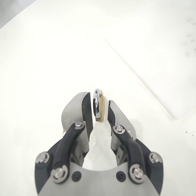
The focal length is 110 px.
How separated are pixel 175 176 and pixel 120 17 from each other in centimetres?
30.3

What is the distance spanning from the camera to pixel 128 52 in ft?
0.644

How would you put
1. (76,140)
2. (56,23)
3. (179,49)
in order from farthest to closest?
(56,23)
(179,49)
(76,140)

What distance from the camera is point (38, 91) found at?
20.7cm

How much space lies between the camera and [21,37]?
9.82 inches

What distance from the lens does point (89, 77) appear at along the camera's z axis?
0.644ft

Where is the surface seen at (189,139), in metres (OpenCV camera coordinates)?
(0.140, 0.064, 0.148)

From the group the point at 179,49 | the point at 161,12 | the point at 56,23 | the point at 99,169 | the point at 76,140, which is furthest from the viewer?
the point at 56,23

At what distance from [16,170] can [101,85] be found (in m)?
0.215

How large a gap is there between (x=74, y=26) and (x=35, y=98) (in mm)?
174

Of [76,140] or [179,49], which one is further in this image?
[179,49]

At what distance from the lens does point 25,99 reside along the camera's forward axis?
207mm

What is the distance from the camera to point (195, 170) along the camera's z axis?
13.6 centimetres

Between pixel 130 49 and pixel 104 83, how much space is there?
8.1cm

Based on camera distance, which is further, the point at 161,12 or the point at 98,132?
the point at 161,12

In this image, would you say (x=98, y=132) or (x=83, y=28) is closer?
(x=98, y=132)

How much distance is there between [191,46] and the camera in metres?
0.180

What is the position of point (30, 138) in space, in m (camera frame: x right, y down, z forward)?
(-0.122, 0.073, 0.186)

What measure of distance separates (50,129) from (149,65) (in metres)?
0.208

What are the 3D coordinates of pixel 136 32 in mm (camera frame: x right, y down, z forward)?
(73, -127, 204)

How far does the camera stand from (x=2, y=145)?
191mm

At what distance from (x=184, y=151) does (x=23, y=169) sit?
0.268m

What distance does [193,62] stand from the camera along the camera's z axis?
17.3 centimetres
